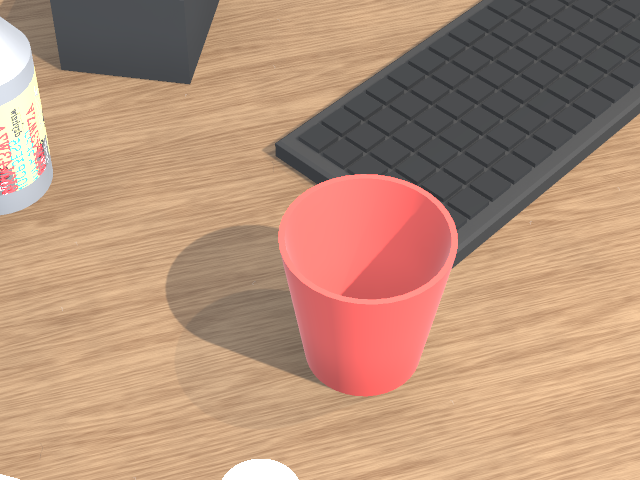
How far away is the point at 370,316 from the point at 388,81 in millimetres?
239

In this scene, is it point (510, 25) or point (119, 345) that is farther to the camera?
point (510, 25)

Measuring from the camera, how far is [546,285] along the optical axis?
2.430 feet

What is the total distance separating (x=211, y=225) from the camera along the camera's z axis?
2.524ft

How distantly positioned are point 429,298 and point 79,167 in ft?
0.849

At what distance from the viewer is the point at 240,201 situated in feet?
2.566

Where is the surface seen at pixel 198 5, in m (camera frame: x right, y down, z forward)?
(-0.074, -0.142, 0.846)

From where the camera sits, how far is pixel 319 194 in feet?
2.204

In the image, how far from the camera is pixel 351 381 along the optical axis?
0.678 m

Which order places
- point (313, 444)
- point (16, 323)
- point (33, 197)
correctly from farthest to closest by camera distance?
point (33, 197), point (16, 323), point (313, 444)

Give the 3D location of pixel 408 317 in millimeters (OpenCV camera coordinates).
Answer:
(40, 35, 637)

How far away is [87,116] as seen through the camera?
0.830 metres

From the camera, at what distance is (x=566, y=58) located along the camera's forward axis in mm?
844

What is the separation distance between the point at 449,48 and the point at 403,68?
0.035 meters

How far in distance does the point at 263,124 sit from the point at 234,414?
0.695ft

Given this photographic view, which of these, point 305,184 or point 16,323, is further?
point 305,184

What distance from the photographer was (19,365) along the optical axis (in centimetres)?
70.1
